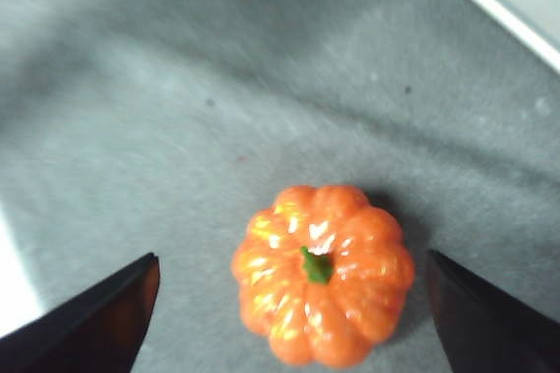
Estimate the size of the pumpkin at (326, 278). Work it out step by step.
Real size ≈ 7.2 cm
Edge pixels: (258, 212), (387, 337)
Apparent size = √((387 - 258)² + (337 - 212)²) = 180 px
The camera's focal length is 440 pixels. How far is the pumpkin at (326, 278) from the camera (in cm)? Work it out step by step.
Distance = focal length × real size / apparent size = 440 × 7.2 / 180 = 17.6 cm
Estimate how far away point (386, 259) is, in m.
0.172
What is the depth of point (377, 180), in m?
0.230
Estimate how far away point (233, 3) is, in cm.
28.2
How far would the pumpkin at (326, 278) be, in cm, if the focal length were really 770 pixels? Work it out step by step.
Distance = focal length × real size / apparent size = 770 × 7.2 / 180 = 30.8 cm
